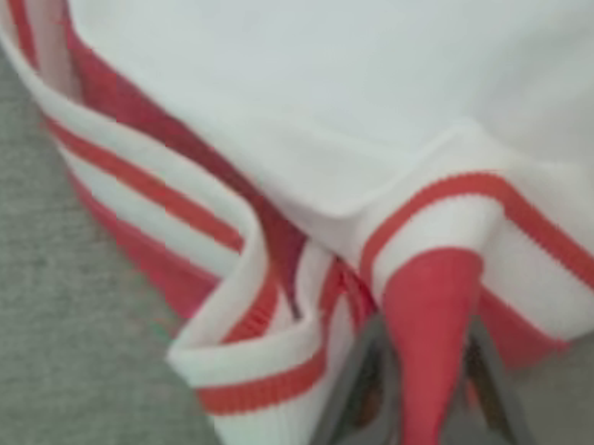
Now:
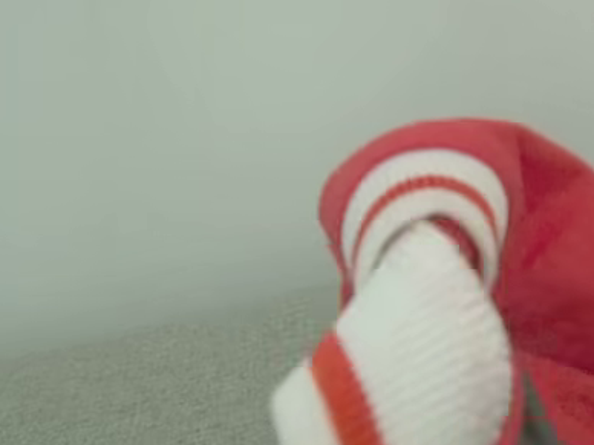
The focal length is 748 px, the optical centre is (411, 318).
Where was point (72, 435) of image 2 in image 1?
out of view
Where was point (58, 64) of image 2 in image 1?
out of view
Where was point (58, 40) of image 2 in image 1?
out of view
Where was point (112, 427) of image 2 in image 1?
out of view
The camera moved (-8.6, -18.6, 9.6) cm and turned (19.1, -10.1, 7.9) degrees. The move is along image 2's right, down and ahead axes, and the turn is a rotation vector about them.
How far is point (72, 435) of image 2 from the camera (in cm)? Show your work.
Same point in image 1: out of view, so can't triangulate
Estimated depth ~ 24.8 cm
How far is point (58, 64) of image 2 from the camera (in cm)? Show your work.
Same point in image 1: out of view, so can't triangulate
Estimated depth ~ 37.5 cm
